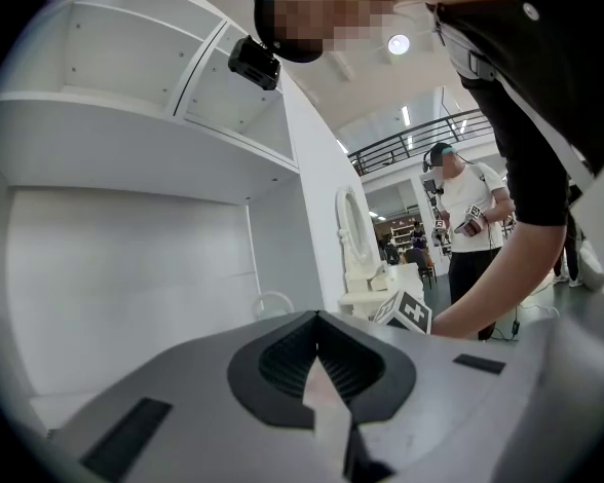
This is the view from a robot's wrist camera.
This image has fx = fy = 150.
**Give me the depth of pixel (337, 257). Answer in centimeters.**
102.1

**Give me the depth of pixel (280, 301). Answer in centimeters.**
30.7

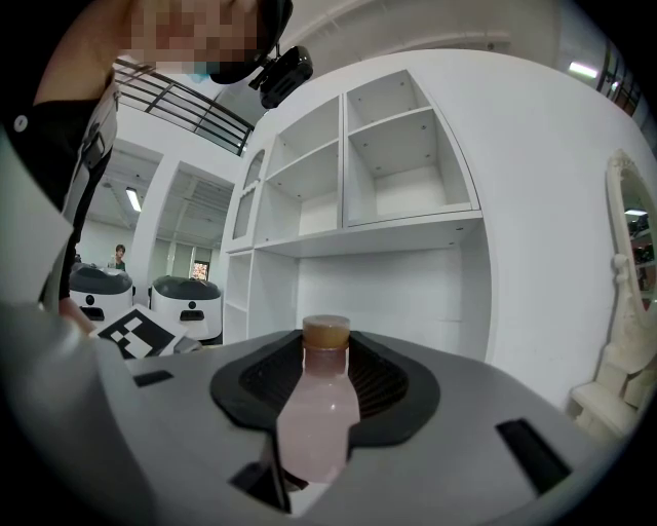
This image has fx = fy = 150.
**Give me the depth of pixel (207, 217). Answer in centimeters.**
287.7

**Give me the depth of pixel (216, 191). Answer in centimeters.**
207.7

